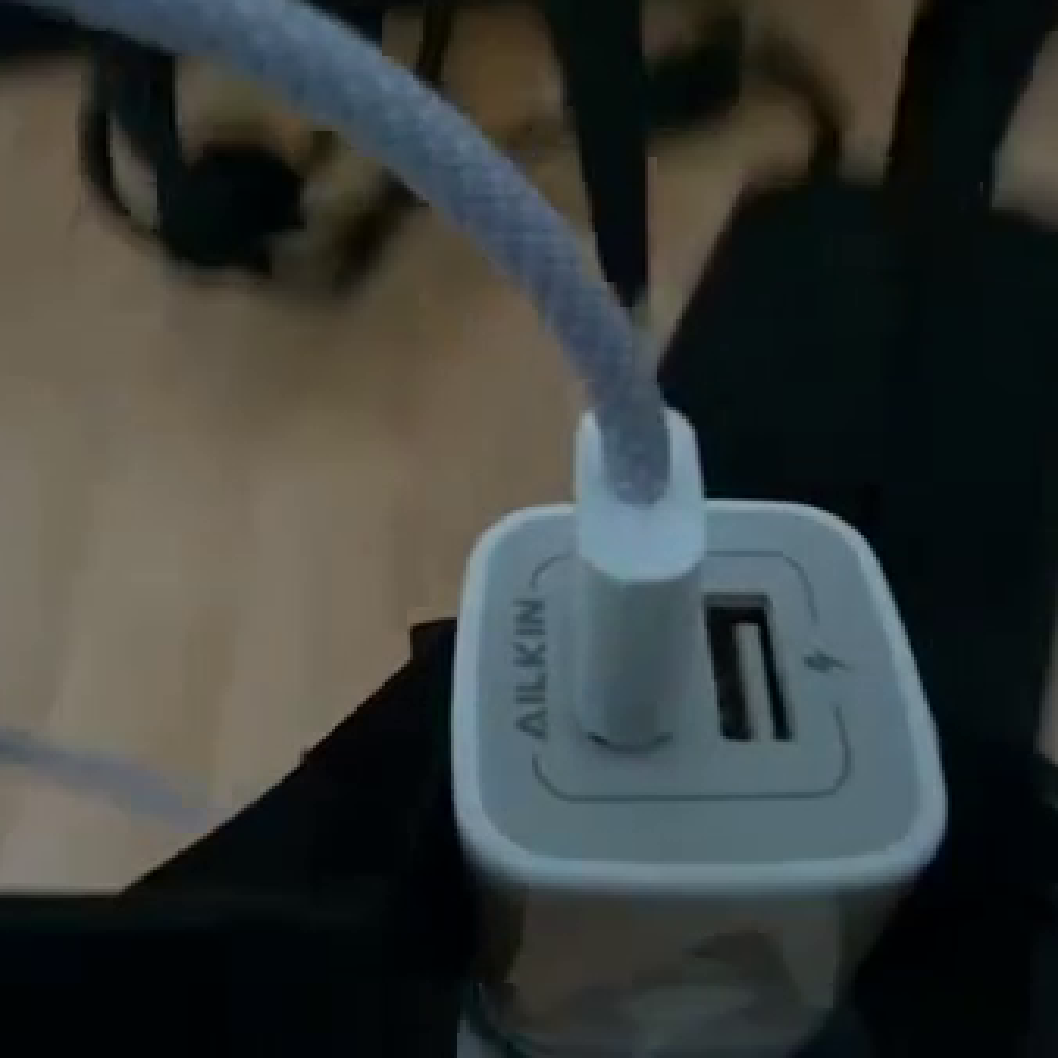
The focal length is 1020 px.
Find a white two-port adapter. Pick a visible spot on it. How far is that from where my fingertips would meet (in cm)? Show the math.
Where the fingertips would meet: at (634, 679), depth: about 11.0 cm
White two-port adapter: at (702, 809), depth: about 6.8 cm
Forward = object depth - fingertip depth = 6.8 - 11.0 = -4.2 cm
Right of the fingertips: about 0.1 cm
Down from the fingertips: about 0.2 cm
Distance = sqrt(forward^2 + right^2 + down^2) = sqrt((-4.2)^2 + 0.1^2 + 0.2^2) = 4.2 cm
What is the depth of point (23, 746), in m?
0.232
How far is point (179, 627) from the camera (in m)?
0.247
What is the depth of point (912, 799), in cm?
6.8
